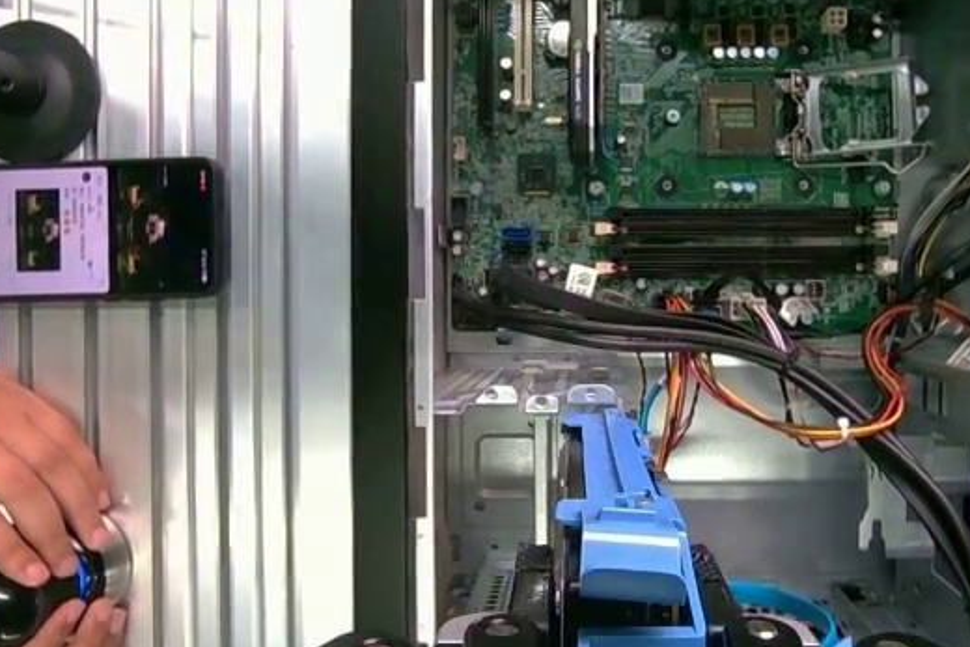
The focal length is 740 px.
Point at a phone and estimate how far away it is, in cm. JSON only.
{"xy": [118, 230], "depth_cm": 41.6}
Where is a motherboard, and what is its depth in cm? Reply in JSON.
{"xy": [674, 118], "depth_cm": 40.3}
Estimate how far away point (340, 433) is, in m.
0.424
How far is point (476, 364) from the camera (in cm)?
41.3
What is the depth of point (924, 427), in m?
0.366
